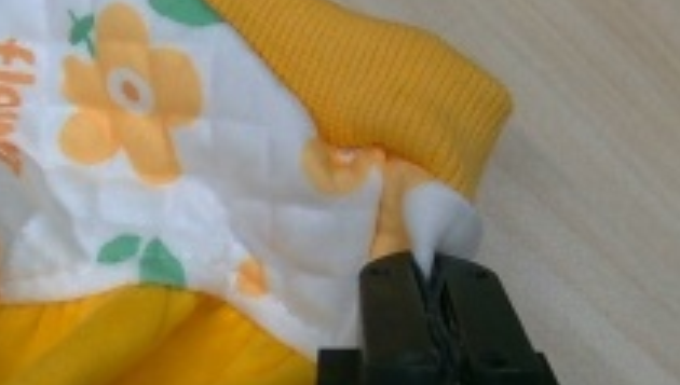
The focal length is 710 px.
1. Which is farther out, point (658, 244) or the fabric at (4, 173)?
Point (658, 244)
